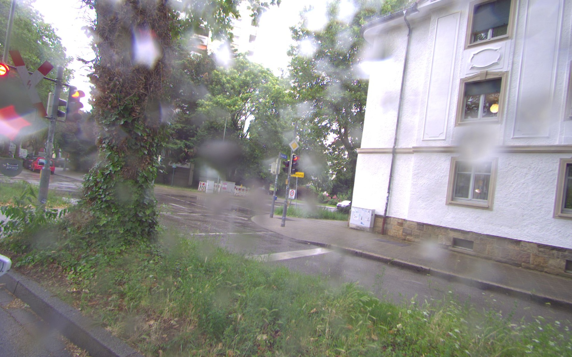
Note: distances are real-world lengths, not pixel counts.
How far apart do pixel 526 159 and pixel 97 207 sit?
12114 millimetres

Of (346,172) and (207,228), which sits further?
(346,172)

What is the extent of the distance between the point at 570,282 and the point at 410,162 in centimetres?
646

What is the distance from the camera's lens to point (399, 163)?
43.7 ft

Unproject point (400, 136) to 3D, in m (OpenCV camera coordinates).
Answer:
(5.18, -2.20, 13.42)

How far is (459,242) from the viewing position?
11095 millimetres

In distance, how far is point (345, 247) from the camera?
30.6 feet

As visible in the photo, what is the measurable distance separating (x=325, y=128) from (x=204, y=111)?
1614 centimetres

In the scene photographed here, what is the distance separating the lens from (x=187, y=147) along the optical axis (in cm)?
3218

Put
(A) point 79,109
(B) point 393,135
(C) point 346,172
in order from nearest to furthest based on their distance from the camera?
(A) point 79,109 → (B) point 393,135 → (C) point 346,172

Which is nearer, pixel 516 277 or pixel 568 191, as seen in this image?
pixel 516 277

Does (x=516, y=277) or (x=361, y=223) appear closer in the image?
(x=516, y=277)

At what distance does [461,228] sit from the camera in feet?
36.2

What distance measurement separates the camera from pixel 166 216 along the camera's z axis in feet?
18.7

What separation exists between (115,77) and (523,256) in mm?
12010

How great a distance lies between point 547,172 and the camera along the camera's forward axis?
9.38m

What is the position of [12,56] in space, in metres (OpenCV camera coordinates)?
(-5.73, -2.60, 6.13)

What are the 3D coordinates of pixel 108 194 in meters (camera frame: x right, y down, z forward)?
(-2.50, 0.11, 4.11)

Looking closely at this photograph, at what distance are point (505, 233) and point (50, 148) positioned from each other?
13.6 metres

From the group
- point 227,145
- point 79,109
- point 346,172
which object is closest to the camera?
point 79,109

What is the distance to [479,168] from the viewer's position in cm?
1127

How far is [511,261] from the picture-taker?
9.75 m

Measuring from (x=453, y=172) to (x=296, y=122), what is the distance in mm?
6606
